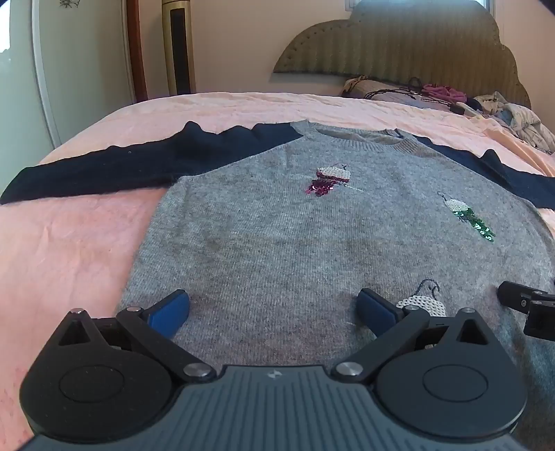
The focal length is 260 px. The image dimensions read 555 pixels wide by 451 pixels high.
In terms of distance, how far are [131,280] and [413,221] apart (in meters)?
0.205

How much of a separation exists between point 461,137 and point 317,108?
11.76 inches

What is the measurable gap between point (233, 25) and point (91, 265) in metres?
1.354

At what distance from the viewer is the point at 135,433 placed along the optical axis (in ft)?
0.113

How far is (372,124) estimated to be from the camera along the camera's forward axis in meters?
0.393

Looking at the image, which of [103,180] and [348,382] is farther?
[103,180]

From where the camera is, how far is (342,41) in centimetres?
103.5

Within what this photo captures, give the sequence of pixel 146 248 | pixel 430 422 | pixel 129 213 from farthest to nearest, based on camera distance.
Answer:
pixel 129 213, pixel 146 248, pixel 430 422

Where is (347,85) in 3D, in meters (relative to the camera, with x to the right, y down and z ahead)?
(0.379, -0.720, 1.113)

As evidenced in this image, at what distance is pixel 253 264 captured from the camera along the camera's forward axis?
0.152m

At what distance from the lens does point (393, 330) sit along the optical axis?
0.238ft

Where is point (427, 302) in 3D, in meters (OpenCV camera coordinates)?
(0.085, 0.040, 0.119)

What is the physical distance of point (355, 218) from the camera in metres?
0.186

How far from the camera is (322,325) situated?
0.396 feet

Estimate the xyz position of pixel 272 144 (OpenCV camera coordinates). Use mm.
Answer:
(1, -93, 274)

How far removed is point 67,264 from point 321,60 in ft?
4.515

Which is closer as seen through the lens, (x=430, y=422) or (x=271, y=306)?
(x=430, y=422)

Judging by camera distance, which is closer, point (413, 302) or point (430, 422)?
point (430, 422)

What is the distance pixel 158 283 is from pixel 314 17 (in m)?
1.416

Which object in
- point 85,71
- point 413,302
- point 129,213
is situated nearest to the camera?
point 413,302

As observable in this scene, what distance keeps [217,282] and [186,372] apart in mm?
85

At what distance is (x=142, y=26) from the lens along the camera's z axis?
0.948 meters

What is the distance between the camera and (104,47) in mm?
785
